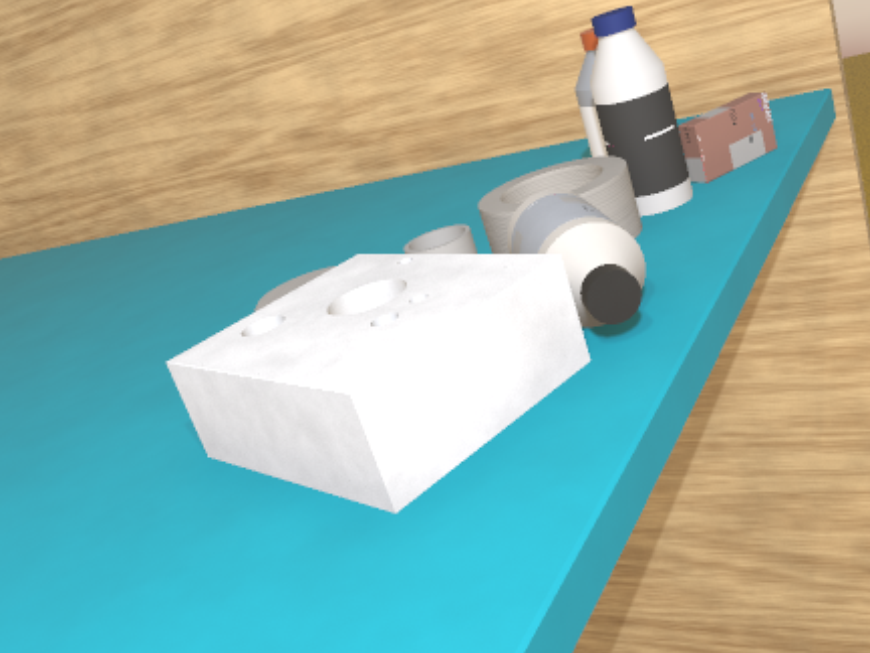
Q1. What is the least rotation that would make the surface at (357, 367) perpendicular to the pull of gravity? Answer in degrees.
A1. 0

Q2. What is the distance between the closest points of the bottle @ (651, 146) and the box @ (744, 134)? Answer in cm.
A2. 1.4

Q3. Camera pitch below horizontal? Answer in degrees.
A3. 19

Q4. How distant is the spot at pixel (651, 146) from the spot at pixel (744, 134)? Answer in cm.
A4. 10.2

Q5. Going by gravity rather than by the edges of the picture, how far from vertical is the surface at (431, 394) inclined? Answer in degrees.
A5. 0

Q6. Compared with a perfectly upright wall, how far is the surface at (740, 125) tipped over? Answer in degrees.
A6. 0

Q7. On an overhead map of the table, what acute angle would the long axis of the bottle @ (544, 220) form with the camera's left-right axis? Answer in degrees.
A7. 83

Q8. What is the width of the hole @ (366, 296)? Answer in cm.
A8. 4.7

